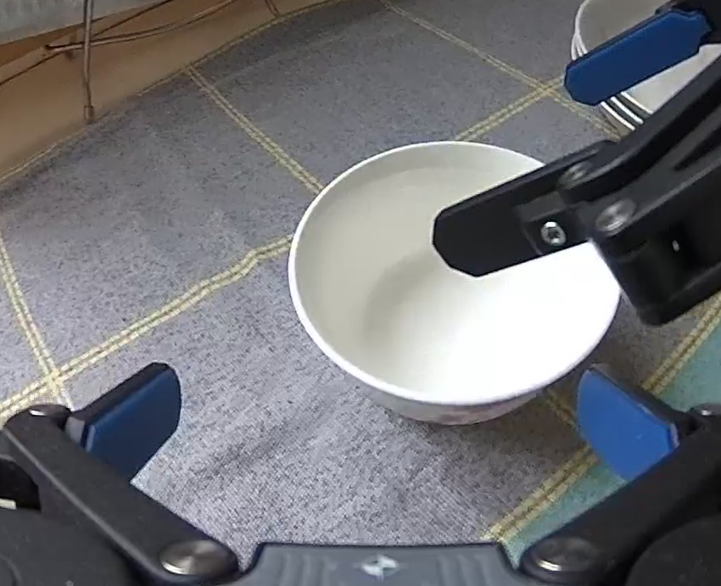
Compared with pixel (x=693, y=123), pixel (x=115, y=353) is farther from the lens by 15cm.
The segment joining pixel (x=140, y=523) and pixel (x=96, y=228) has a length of 26cm.
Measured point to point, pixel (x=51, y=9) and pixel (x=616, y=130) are 33cm apart.
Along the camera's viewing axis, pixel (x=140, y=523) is 7cm out.
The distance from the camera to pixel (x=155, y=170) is 32cm.
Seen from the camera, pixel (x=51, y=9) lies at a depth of 31cm.
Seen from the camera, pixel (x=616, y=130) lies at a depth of 32cm.
